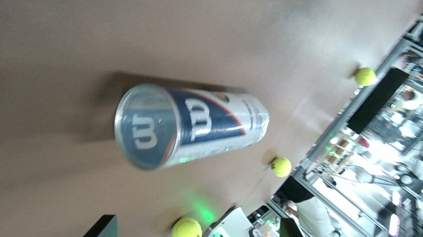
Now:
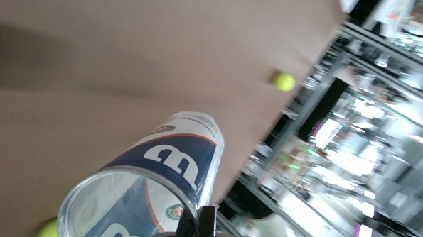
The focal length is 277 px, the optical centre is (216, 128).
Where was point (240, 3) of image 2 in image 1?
[365, 4]
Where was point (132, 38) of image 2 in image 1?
[289, 48]
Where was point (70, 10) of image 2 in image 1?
[265, 27]
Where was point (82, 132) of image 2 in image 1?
hidden
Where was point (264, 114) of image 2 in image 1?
[334, 108]
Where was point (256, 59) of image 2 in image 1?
[351, 56]
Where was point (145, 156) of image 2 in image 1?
moved
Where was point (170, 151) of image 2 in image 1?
moved
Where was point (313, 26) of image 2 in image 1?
[400, 19]
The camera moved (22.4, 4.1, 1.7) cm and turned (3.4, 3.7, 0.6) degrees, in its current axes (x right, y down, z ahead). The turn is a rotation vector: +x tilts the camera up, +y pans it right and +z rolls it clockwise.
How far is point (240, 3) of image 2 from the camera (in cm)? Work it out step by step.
Same point in image 1: (365, 4)
Lens distortion: small
Corrected for the turn = (365, 4) rotated by (-3.4, -3.7, -0.6) degrees = (338, 25)
Disparity in x = 338 - 240 = 98 px
Pixels from centre = 338 - 216 = 122 px
Depth = (focal length * move right - pixels from centre * move ahead) / disparity = (277 * 22.4 - 122 * 1.7) / 98 = (6204.8 - 207.4) / 98 = 5997.4 / 98 = 61.2 cm
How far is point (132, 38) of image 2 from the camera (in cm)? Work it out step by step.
Same point in image 1: (289, 48)
Lens distortion: small
Corrected for the turn = (289, 48) rotated by (-3.4, -3.7, -0.6) degrees = (268, 66)
Disparity in x = 268 - 132 = 136 px
Pixels from centre = 268 - 216 = 52 px
Depth = (focal length * move right - pixels from centre * move ahead) / disparity = (277 * 22.4 - 52 * 1.7) / 136 = (6204.8 - 88.4) / 136 = 6116.4 / 136 = 45.0 cm
